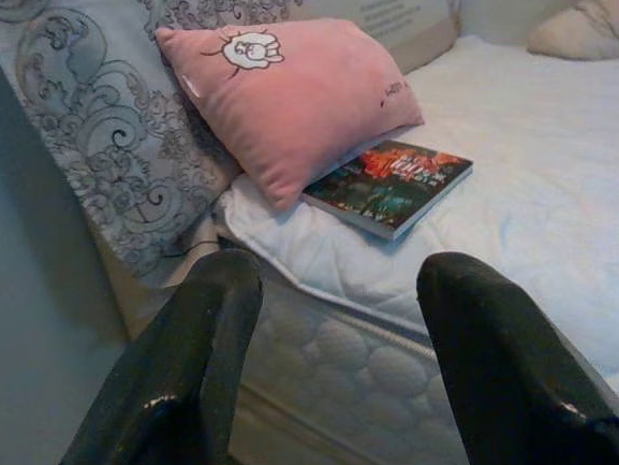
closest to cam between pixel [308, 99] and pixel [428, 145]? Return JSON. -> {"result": "pixel [308, 99]"}
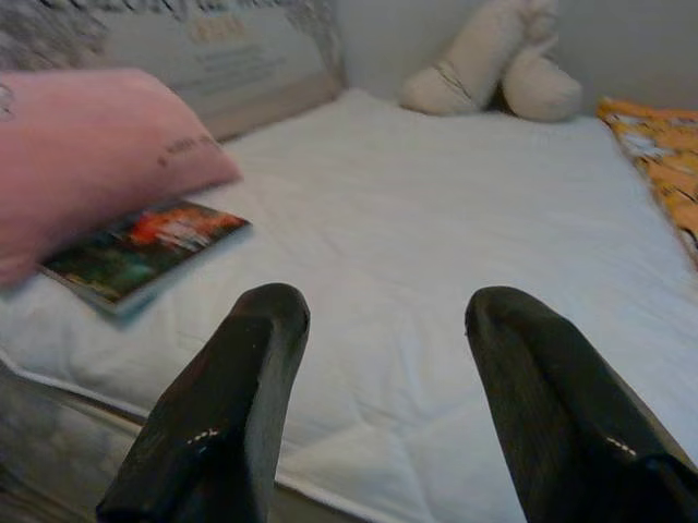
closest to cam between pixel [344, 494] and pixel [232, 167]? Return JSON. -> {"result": "pixel [344, 494]"}
